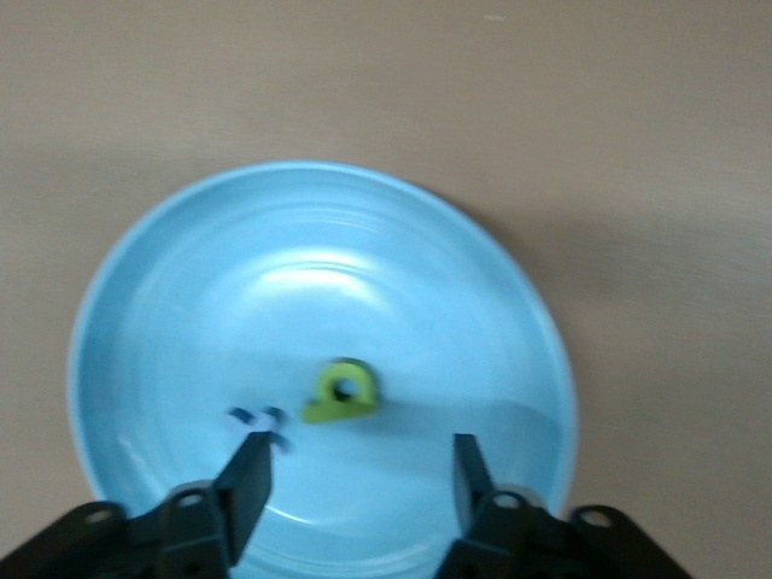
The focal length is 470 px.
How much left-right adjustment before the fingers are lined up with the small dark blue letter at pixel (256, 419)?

4.7 centimeters to the left

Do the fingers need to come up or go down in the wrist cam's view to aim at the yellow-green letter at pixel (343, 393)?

up

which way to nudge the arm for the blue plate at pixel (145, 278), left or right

left

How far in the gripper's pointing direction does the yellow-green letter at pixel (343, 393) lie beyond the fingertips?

roughly 3.1 centimeters

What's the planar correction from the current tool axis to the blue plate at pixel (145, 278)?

8.7 centimeters to the left; 6.7 centimeters up

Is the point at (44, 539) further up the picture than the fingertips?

no

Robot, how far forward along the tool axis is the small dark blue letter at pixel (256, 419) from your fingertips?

roughly 3.5 centimeters

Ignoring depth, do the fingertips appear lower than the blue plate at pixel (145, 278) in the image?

yes

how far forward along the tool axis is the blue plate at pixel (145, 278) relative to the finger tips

roughly 2.6 centimeters

